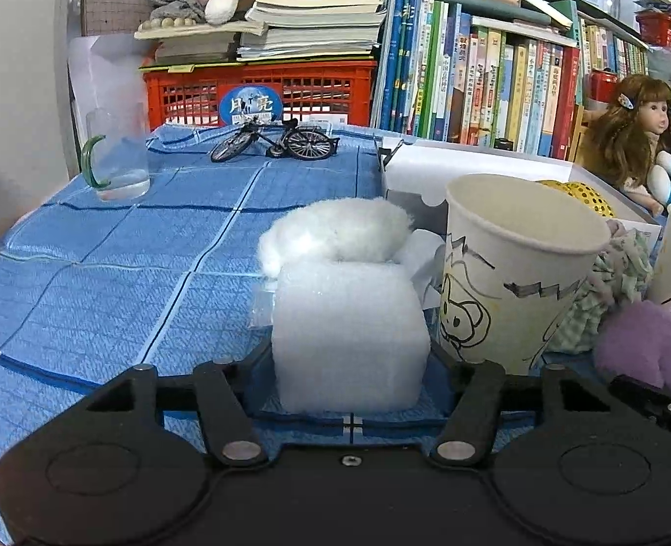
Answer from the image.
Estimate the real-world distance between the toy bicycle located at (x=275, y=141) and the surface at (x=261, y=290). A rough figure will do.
333 millimeters or so.

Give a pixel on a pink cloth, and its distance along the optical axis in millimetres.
I can't answer that: there isn't a pink cloth in the photo.

